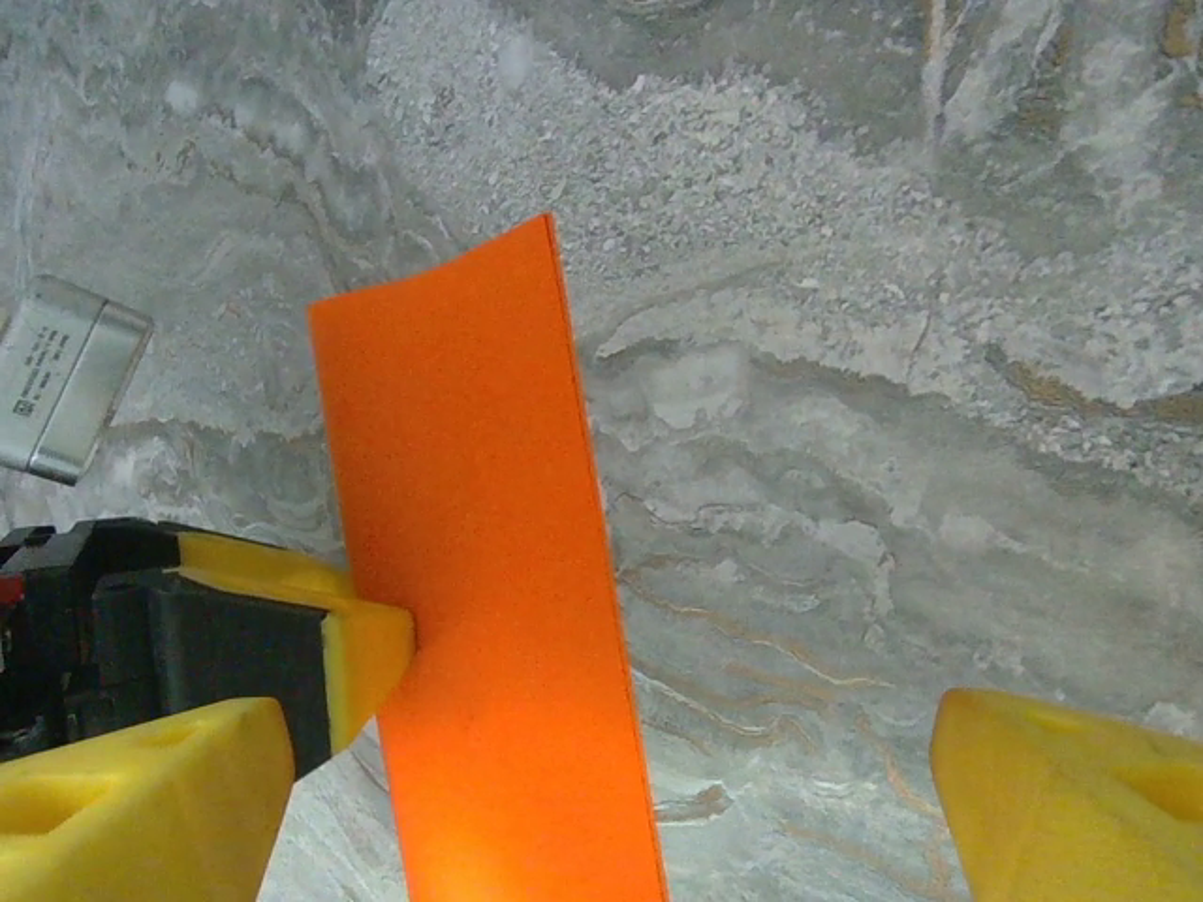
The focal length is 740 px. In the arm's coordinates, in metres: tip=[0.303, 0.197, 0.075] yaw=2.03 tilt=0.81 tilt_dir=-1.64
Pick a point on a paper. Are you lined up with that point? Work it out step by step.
Paper: pixel (480, 564)
Going straight down, the gripper lands at: (823, 621)
Error right in the picture ≈ -0.095 m
Error up in the picture ≈ -0.001 m
Picture right, in the arm's axes = (cos(yaw), sin(yaw)) = (cos(2.03), sin(2.03)) = (-0.443, 0.896)
Picture up, in the arm's axes = (-sin(yaw), cos(yaw)) = (-0.896, -0.443)
Move = error right × picture right + error up × picture up = -0.095 × (-0.443, 0.896) + (-0.001) × (-0.896, -0.443) = (0.043, -0.085) m
Goal = tip + move = (0.303, 0.197) + (0.043, -0.085) = (0.346, 0.112) m
Distance to move = √(0.043² + (-0.085)²) = 0.095 m
Lined up (within 0.02 m)? 0.095 ≥ 0.02, so no
